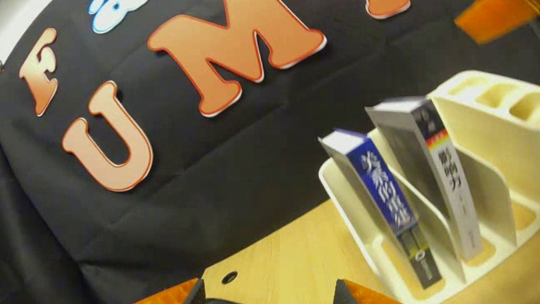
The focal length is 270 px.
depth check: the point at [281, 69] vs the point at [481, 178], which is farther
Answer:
The point at [281, 69].
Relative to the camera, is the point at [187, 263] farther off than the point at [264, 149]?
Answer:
Yes.
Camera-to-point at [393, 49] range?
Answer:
616 millimeters.
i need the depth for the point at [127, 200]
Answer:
732 millimeters.
